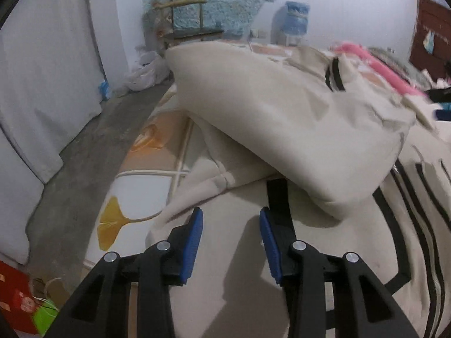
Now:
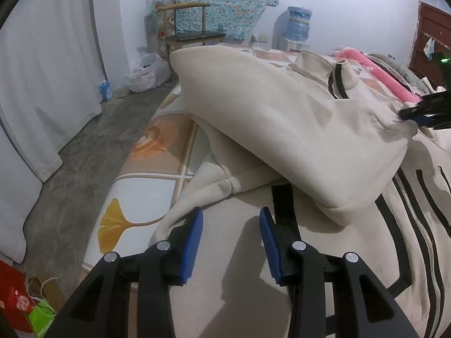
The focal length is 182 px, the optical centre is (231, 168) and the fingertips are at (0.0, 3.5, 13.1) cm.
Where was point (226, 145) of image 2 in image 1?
[221, 141]
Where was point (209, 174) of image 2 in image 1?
[205, 169]
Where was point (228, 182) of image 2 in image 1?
[223, 178]
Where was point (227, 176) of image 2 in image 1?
[221, 172]
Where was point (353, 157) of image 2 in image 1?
[350, 150]
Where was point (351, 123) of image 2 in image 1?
[348, 116]
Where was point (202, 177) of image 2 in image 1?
[198, 173]
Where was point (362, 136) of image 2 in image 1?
[358, 129]
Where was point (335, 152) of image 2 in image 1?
[331, 145]
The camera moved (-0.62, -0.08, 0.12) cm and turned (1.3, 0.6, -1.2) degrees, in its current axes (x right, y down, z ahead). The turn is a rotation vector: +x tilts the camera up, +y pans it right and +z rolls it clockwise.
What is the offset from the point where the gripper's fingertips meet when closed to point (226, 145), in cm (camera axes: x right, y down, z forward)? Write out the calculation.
Match in image 1: (221, 141)
Lens distortion: small
Without the rotation = (221, 141) rotated by (-1.3, -0.6, 1.2) degrees = (220, 145)
Disparity in x = 220 - 226 = -6 px, too small to triangulate
Estimated depth: about 14.9 cm
Right of the camera = (x - centre x) * depth / focal length = (226 - 231) * 14.9 / 182 = -0.4 cm
Down from the camera = (y - centre y) * depth / focal length = (145 - 168) * 14.9 / 182 = -1.9 cm
From the fingertips = (right, down, depth) - fingertips = (-0.4, -1.9, 14.9) - (0.0, 3.5, 13.1) = (-0.4, -5.4, 1.8) cm
Between the fingers? no
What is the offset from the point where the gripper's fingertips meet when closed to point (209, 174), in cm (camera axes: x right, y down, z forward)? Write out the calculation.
Match in image 1: (205, 169)
Lens distortion: small
Without the rotation = (205, 169) rotated by (-1.3, -0.6, 1.2) degrees = (203, 173)
Disparity in x = 203 - 209 = -6 px, too small to triangulate
Estimated depth: about 13.7 cm
Right of the camera = (x - centre x) * depth / focal length = (209 - 231) * 13.7 / 182 = -1.7 cm
Down from the camera = (y - centre y) * depth / focal length = (174 - 168) * 13.7 / 182 = 0.5 cm
From the fingertips = (right, down, depth) - fingertips = (-1.7, 0.5, 13.7) - (0.0, 3.5, 13.1) = (-1.7, -3.0, 0.6) cm
Between the fingers? no
